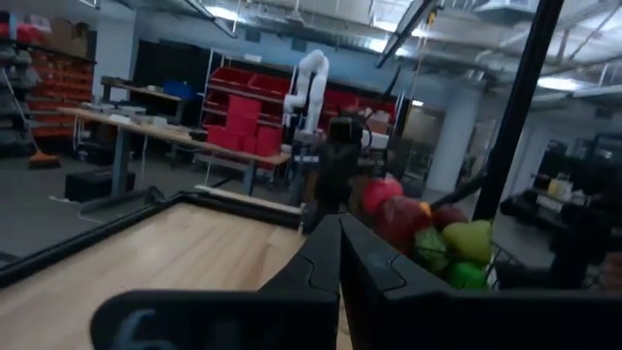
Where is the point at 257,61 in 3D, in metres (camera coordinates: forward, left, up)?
(4.688, 0.838, 1.735)

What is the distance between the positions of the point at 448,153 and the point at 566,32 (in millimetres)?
2023

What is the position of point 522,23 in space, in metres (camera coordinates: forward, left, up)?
(3.626, -2.437, 1.796)

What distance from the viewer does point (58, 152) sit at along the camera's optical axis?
378.4 centimetres

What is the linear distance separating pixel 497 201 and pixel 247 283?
23.24 inches

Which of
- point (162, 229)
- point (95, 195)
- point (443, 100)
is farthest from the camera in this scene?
point (443, 100)

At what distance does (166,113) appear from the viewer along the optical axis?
179.38 inches

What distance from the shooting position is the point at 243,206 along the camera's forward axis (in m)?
0.825

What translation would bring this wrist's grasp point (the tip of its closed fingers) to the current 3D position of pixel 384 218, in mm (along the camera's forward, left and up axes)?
(380, -100, -43)

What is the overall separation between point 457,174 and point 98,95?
5.523 m

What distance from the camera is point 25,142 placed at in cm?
347.7

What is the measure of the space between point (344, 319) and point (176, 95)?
4.707m

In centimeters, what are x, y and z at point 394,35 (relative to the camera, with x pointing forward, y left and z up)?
(414.4, -107.0, 188.5)

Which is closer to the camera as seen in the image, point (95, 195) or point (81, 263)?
point (81, 263)

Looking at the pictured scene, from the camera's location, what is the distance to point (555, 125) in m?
4.820

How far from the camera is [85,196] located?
8.968 ft

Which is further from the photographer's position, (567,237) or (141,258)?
(567,237)

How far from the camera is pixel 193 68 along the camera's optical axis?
4652mm

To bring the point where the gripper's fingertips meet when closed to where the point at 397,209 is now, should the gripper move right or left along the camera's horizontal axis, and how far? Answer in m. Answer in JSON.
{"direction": "right", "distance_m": 0.118}

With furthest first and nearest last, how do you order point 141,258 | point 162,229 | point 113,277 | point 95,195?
1. point 95,195
2. point 162,229
3. point 141,258
4. point 113,277

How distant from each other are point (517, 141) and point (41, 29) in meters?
4.992

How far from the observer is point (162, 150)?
191.29 inches

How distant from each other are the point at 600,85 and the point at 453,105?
1956mm

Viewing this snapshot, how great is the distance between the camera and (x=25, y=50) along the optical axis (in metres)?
3.544

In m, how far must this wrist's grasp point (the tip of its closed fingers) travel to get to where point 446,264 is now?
0.390

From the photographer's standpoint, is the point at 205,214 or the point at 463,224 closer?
the point at 463,224

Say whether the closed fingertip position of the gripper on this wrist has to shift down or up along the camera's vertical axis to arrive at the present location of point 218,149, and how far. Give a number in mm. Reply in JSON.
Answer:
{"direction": "up", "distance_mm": 229}
